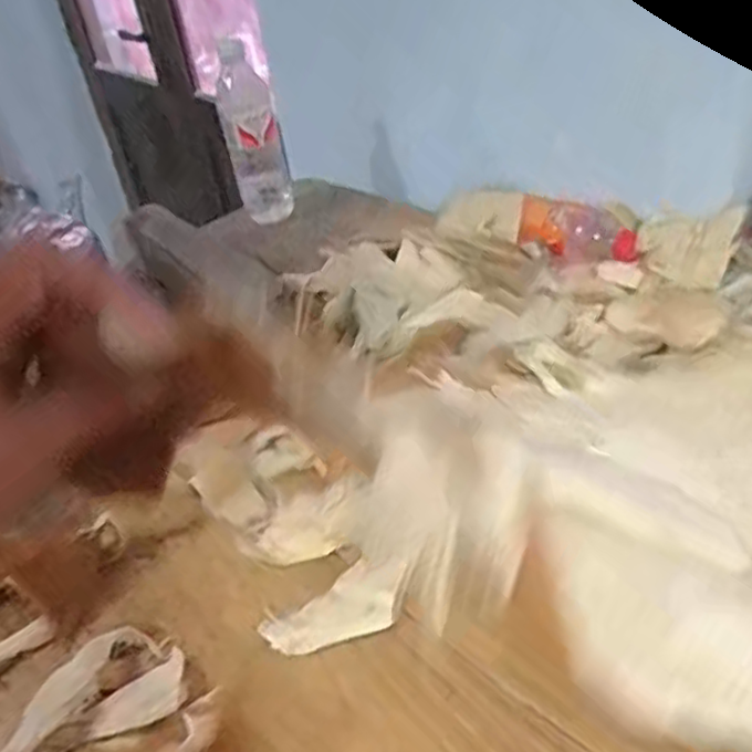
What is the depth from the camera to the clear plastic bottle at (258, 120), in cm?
102.8
